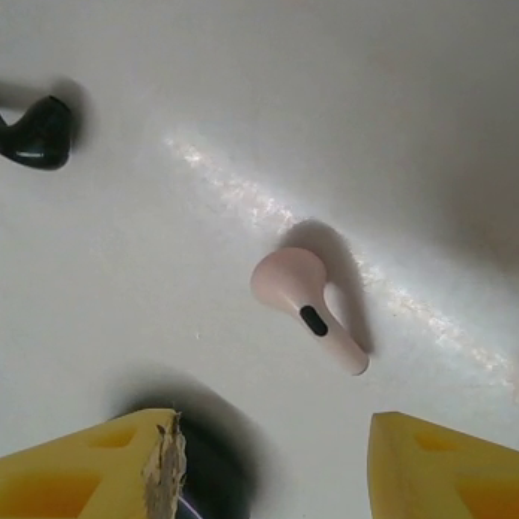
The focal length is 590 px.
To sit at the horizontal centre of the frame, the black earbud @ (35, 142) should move right.
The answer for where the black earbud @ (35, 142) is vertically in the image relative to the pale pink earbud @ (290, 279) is up.
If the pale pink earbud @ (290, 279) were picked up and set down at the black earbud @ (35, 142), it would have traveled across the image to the left.
